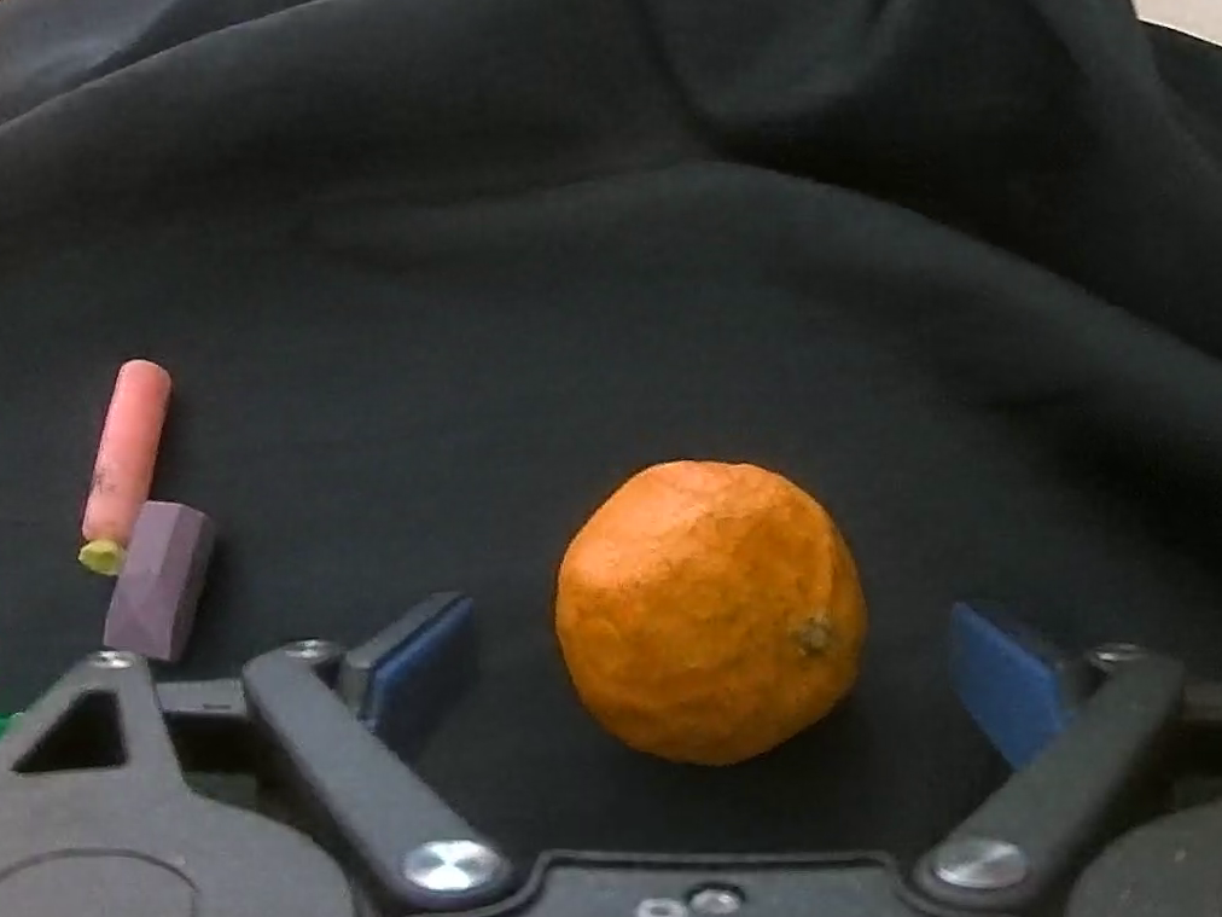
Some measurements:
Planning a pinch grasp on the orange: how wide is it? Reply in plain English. Maybe 0.052 metres.
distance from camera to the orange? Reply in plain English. It's about 0.135 metres away.
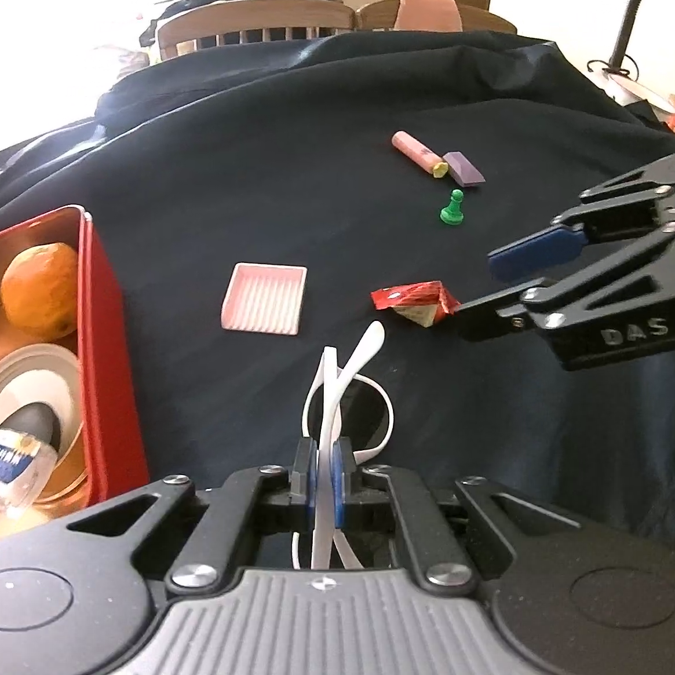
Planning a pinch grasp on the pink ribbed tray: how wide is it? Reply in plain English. Maybe 0.044 metres.
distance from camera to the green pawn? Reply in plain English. It's about 0.290 metres away.
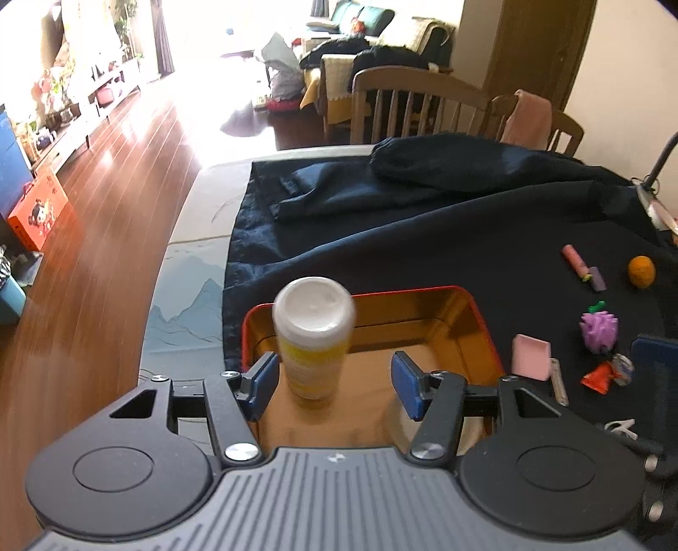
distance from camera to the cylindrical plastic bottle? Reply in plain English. It's about 0.168 metres away.
